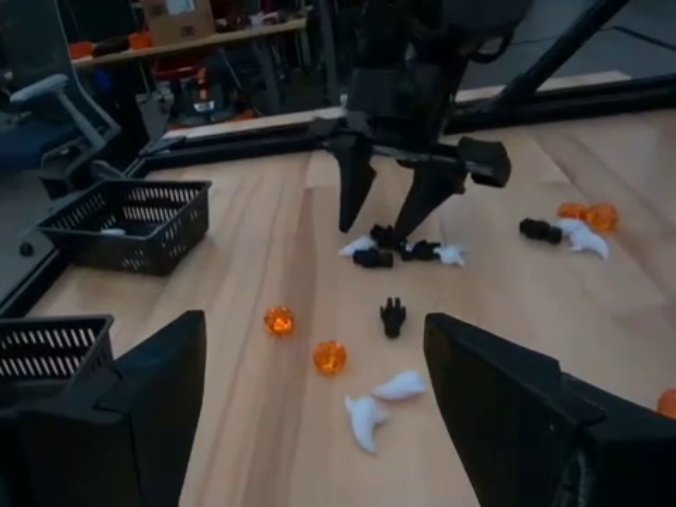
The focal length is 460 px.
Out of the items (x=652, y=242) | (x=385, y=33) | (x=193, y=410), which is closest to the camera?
(x=193, y=410)

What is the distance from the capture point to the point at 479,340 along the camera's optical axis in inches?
3.75

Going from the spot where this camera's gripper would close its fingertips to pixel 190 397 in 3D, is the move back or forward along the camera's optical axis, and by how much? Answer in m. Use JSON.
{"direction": "back", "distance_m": 0.022}

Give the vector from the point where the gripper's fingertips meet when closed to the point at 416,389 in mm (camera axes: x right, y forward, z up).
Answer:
(47, 171, -63)

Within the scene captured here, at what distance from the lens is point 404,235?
398 mm

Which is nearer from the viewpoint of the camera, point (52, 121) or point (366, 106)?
point (366, 106)

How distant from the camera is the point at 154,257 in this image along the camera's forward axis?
0.41 meters

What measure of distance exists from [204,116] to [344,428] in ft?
7.42

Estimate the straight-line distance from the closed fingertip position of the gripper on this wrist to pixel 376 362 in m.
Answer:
0.21

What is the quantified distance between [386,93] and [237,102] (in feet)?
7.21

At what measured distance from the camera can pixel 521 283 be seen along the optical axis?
14.18 inches

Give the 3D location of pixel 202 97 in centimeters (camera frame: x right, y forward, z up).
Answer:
(-72.6, 237.6, 83.0)

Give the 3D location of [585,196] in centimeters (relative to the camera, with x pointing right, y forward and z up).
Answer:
(23.3, 45.4, 5.4)

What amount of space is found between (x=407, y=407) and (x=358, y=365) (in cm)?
4.6

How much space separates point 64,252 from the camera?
1.464ft

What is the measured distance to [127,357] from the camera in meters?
0.07

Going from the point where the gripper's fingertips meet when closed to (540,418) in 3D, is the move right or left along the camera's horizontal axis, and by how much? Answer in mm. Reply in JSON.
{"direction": "right", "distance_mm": 31}

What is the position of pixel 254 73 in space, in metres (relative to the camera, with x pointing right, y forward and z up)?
(-0.547, 2.928, 1.167)

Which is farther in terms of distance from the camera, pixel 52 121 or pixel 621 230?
pixel 52 121

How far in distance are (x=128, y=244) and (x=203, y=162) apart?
28.5cm

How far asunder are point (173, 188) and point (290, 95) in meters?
3.01

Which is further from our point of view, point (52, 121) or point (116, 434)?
point (52, 121)

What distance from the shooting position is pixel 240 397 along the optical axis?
297 mm

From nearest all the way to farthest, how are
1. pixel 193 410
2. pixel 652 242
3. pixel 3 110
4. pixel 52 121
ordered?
pixel 193 410, pixel 652 242, pixel 52 121, pixel 3 110

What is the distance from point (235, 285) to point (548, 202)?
12.07 inches

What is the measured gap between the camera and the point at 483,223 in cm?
43.8

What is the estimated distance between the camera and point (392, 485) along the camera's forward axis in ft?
0.79
